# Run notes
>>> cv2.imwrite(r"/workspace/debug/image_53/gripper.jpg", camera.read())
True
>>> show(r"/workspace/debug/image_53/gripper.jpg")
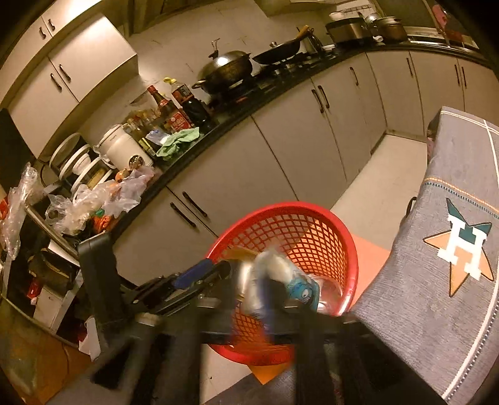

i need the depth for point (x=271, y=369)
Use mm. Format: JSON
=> {"result_mm": 249}
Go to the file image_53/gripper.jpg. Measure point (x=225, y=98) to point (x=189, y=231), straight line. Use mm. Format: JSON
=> {"result_mm": 690}
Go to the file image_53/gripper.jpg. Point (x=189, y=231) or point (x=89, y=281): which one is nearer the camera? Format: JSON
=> {"result": "point (x=89, y=281)"}
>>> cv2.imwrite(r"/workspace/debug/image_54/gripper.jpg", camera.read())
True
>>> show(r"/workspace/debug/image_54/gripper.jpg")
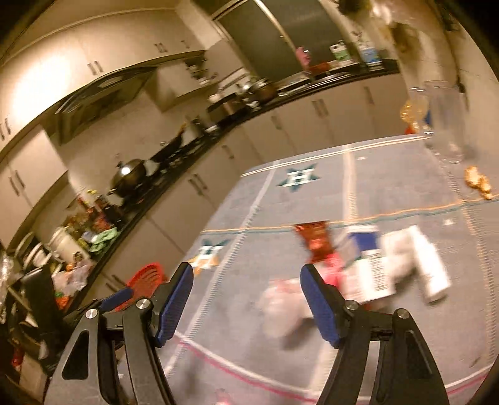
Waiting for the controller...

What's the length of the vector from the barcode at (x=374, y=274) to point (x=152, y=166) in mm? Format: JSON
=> {"result_mm": 1670}
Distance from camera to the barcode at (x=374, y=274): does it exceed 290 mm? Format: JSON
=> {"result": false}
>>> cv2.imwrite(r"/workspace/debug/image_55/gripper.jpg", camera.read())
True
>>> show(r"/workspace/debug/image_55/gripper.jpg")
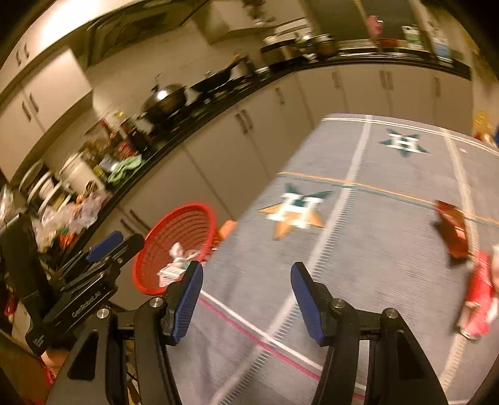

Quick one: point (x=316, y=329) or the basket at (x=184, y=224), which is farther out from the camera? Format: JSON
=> {"result": "basket at (x=184, y=224)"}
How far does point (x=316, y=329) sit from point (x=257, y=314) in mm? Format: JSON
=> {"result_mm": 138}
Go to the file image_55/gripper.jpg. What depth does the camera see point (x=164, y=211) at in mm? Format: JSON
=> {"result_mm": 811}
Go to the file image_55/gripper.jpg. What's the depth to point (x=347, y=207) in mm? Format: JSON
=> {"result_mm": 234}
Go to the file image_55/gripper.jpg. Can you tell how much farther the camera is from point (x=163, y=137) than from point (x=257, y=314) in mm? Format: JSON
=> {"result_mm": 665}
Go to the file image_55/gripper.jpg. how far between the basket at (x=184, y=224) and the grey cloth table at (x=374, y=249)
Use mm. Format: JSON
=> {"result_mm": 380}
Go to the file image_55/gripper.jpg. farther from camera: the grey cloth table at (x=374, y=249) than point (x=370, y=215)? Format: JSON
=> {"result": false}
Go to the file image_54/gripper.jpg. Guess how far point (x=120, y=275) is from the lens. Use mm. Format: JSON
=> {"result_mm": 771}
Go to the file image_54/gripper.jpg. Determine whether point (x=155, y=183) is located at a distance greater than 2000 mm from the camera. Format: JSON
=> {"result": false}
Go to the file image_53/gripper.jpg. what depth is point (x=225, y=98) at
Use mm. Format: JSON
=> {"result_mm": 851}
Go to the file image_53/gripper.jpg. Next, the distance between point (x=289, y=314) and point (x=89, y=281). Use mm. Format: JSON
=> {"result_mm": 125}
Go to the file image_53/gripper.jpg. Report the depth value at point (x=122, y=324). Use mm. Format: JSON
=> {"result_mm": 98}
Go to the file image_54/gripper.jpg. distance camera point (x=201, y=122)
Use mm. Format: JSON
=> {"result_mm": 1763}
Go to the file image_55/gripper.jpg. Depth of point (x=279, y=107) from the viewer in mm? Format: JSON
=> {"result_mm": 1180}
